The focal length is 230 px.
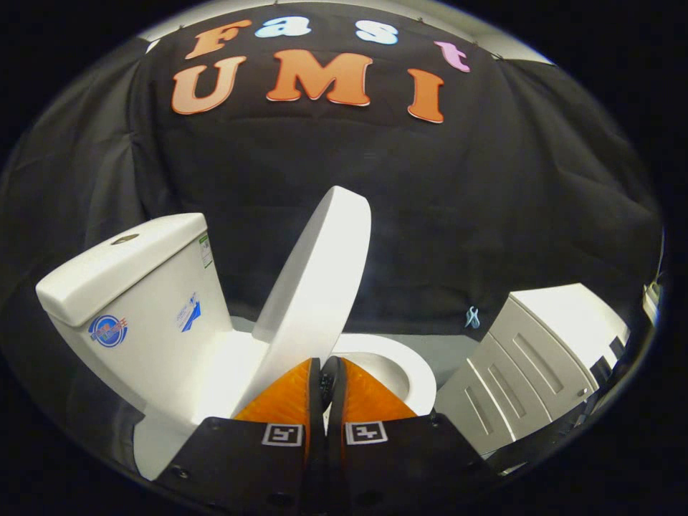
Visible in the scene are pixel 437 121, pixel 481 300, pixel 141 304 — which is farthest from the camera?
pixel 481 300

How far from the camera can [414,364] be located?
51.3 cm

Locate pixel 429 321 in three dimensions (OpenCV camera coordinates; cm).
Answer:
(57.2, 47.4, 140.0)

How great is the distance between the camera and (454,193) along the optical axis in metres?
1.007

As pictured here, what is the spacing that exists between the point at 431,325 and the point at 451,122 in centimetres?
138.2

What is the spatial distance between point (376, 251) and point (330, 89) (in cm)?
90.8

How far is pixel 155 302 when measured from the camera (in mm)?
257

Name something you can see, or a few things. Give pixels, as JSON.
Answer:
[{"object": "white lid", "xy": [318, 279]}, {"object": "white cabinet", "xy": [540, 351]}]

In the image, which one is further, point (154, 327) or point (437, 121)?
point (437, 121)

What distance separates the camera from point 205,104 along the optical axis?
647mm

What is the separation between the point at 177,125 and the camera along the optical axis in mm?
681

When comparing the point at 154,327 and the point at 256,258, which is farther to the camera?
the point at 256,258

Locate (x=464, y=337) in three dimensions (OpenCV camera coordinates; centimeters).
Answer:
(88.2, 65.1, 141.1)

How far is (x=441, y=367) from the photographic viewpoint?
1121 millimetres

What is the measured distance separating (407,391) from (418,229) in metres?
0.864

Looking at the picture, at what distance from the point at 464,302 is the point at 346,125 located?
133.9 cm

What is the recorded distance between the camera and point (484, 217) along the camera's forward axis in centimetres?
107.0

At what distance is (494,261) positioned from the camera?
3.930 feet
